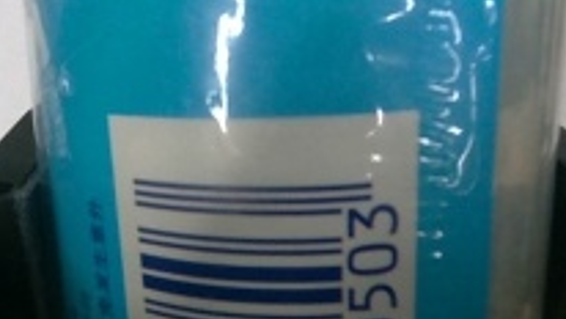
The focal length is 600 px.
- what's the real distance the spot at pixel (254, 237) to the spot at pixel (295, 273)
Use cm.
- Approximately 0.6 cm.
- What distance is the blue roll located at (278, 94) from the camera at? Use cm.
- Estimated at 5.8 cm.
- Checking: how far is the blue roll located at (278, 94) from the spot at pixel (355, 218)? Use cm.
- I get 1.5 cm.
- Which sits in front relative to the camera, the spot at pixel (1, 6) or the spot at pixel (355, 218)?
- the spot at pixel (355, 218)
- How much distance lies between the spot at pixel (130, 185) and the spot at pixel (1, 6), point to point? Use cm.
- That's roughly 23.1 cm.
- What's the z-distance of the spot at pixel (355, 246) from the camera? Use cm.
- I'd estimate 6.2 cm.
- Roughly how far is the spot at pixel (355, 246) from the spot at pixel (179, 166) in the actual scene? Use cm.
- My estimate is 2.0 cm.
